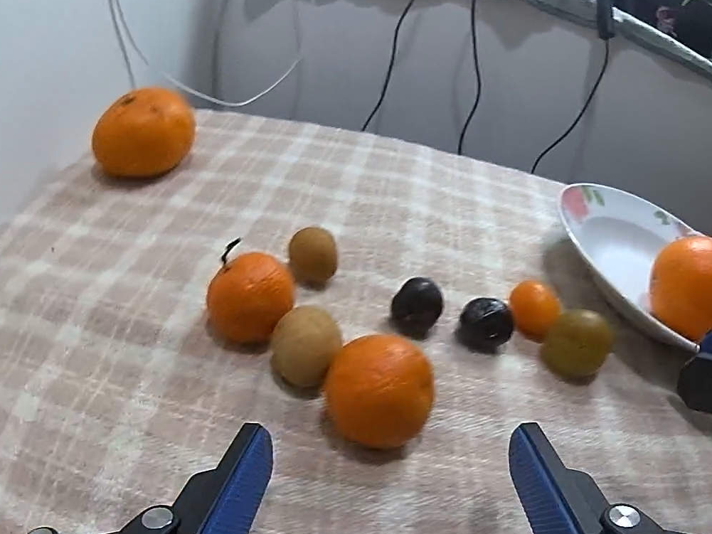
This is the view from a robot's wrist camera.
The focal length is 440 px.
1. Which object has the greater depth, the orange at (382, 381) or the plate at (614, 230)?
the plate
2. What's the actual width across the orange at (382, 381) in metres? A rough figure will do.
0.04m
